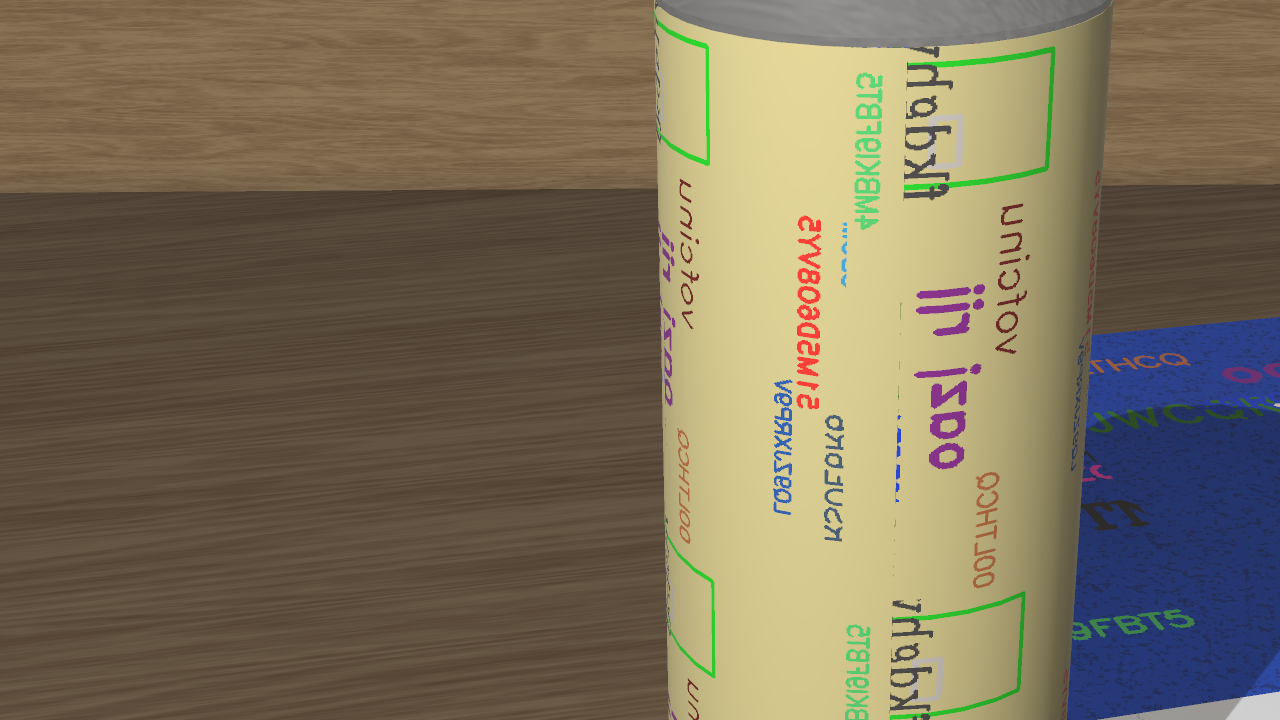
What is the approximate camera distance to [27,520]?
6.452ft

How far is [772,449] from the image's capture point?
0.791 ft

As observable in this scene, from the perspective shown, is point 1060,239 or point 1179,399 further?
point 1179,399

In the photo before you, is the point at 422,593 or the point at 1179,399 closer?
the point at 1179,399

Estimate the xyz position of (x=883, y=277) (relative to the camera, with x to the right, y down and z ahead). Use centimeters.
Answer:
(2.7, -0.9, 22.9)

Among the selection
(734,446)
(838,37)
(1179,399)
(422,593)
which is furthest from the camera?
(422,593)

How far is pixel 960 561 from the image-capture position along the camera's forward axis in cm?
24.4

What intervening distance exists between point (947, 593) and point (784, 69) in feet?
0.216

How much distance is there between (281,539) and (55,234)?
3.241 ft

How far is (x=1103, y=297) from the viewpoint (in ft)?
8.006

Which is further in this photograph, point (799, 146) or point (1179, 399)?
point (1179, 399)

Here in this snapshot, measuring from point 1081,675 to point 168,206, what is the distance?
2605 millimetres

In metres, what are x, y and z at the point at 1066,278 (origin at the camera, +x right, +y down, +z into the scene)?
(0.049, -0.009, 0.238)

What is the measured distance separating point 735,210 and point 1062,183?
37 mm

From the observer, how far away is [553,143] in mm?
2845

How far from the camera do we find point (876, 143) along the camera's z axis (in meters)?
0.223

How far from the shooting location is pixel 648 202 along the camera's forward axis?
2.806 meters

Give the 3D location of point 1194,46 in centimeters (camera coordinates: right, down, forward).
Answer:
(73.3, -41.4, 275.0)

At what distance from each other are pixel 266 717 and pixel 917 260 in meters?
1.476

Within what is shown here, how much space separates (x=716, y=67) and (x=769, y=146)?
1.1cm

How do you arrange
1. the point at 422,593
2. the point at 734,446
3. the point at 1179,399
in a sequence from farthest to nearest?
the point at 422,593 > the point at 1179,399 > the point at 734,446

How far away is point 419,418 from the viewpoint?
216.4 centimetres

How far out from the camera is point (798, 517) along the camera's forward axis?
0.243 metres
